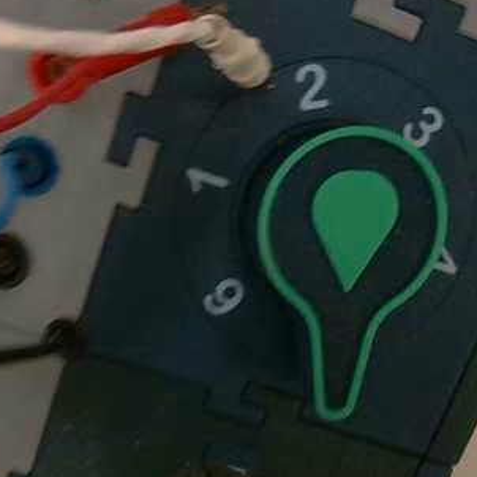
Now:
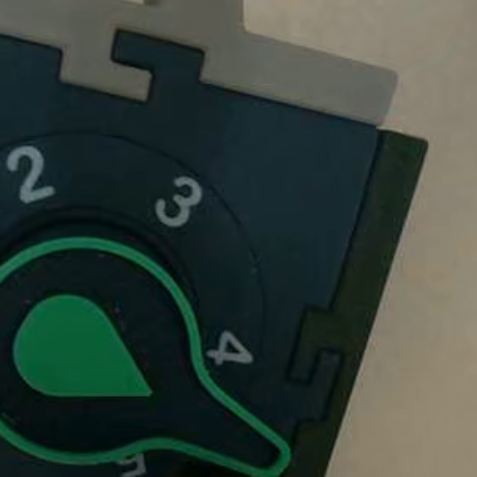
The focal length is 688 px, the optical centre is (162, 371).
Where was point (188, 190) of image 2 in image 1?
[432, 118]
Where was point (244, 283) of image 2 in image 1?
[460, 203]
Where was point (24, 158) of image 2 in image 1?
[310, 73]
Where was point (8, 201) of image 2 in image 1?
[290, 107]
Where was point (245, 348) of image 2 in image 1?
[452, 260]
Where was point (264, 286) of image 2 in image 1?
[476, 208]
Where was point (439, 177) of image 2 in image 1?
out of view
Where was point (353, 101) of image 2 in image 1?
out of view
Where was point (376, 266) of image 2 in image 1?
out of view
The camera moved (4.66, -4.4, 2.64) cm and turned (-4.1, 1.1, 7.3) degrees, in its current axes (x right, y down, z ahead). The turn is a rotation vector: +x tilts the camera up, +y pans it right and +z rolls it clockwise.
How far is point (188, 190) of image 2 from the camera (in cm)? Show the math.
In image 1: (432, 118)
Lens distortion: small
Without the rotation = (432, 118) rotated by (4.1, -1.1, -7.3) degrees = (387, 30)
Shift in x = 387 − 188 = 199 px
Pixels from centre = 387 − 162 = 225 px
Depth = (focal length × move right − pixels from centre × move ahead) ÷ shift = (688 × 4.66 − 225 × 2.64) ÷ 199 = (3206.08 − 594) ÷ 199 = 2612.08 ÷ 199 = 13.1 cm
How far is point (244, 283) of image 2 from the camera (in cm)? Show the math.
In image 1: (460, 203)
Lens distortion: small
Without the rotation = (460, 203) rotated by (4.1, -1.1, -7.3) degrees = (424, 115)
Shift in x = 424 − 244 = 180 px
Pixels from centre = 424 − 162 = 262 px
Depth = (focal length × move right − pixels from centre × move ahead) ÷ shift = (688 × 4.66 − 262 × 2.64) ÷ 180 = (3206.08 − 691.68) ÷ 180 = 2514.4 ÷ 180 = 14.0 cm
